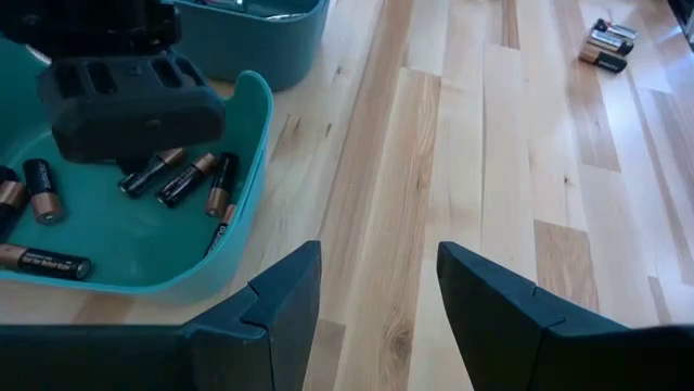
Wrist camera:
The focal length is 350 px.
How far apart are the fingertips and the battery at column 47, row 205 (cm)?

23.4 cm.

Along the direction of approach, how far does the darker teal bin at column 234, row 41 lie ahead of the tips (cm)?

19.8 cm.

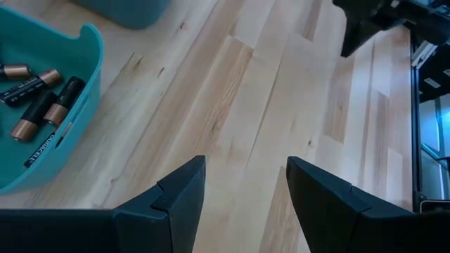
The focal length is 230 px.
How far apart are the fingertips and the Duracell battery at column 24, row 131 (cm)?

20.1 cm.

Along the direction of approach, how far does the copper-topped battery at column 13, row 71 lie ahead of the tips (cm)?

11.0 cm.

